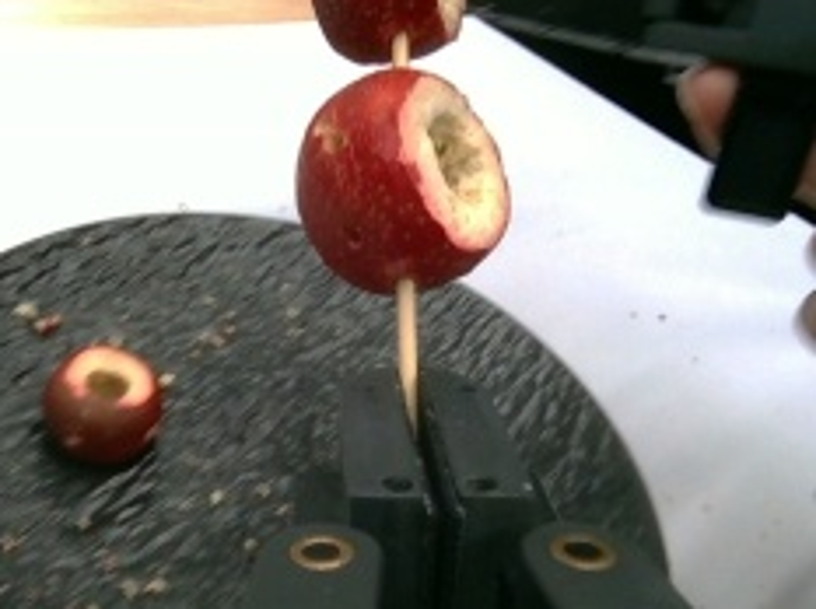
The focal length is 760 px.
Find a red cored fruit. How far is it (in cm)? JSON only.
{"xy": [404, 187], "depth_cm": 8.3}
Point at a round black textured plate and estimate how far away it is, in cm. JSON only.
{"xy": [5, 558], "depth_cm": 16.6}
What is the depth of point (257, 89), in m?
0.396
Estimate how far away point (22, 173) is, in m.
0.294
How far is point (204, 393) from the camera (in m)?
0.221
